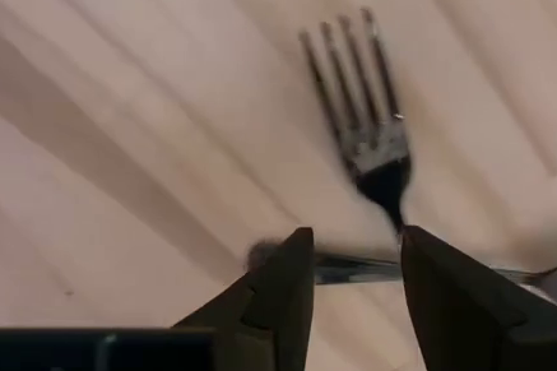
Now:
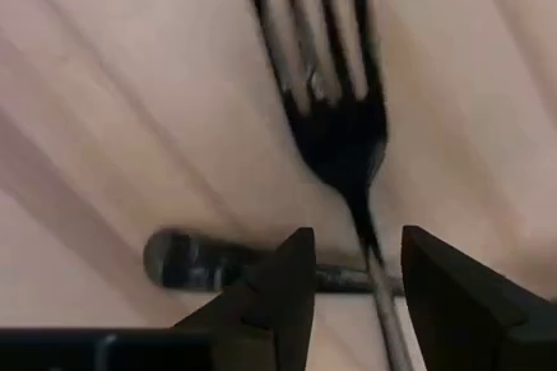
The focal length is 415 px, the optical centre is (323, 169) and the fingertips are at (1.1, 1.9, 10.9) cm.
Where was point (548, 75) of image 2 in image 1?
[522, 109]
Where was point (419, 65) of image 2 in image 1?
[430, 112]
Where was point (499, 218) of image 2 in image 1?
[496, 213]
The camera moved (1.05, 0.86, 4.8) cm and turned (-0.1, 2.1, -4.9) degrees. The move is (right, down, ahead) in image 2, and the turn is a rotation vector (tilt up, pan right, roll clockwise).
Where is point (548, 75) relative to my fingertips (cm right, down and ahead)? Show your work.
Match in image 1: (522, 109)
Lens distortion: small
With the camera's turn undone = (522, 109) rotated by (0.1, -2.1, 4.9) degrees = (508, 126)
Parallax in y = 126 - 75 = 51 px
Pixels from centre = 126 - 169 = -43 px
Depth = (focal length * move down - pixels from centre * move ahead) / parallax = (415 * 0.86 - (-43) * 4.8) / 51 = (356.9 - (-206.4)) / 51 = 563.3 / 51 = 11.0 cm
Right of the camera = (x - centre x) * depth / focal length = (548 - 323) * 11.0 / 415 = 6.0 cm
Down from the camera = (y - centre y) * depth / focal length = (75 - 169) * 11.0 / 415 = -2.5 cm
From the fingertips = (right, down, depth) - fingertips = (6.0, -2.5, 11.0) - (1.1, 1.9, 10.9) = (4.9, -4.4, 0.1) cm
Would closing now pinch that exact spot? no
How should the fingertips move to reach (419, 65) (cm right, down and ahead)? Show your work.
Match in image 1: (430, 112)
Lens distortion: small
With the camera's turn undone = (430, 112) rotated by (0.1, -2.1, 4.9) degrees = (418, 120)
Parallax in y = 120 - 65 = 55 px
Pixels from centre = 120 - 169 = -49 px
Depth = (focal length * move down - pixels from centre * move ahead) / parallax = (415 * 0.86 - (-49) * 4.8) / 55 = (356.9 - (-235.2)) / 55 = 592.1 / 55 = 10.8 cm
Right of the camera = (x - centre x) * depth / focal length = (419 - 323) * 10.8 / 415 = 2.5 cm
Down from the camera = (y - centre y) * depth / focal length = (65 - 169) * 10.8 / 415 = -2.7 cm
From the fingertips = (right, down, depth) - fingertips = (2.5, -2.7, 10.8) - (1.1, 1.9, 10.9) = (1.4, -4.6, -0.1) cm
Would closing now pinch that exact spot? no
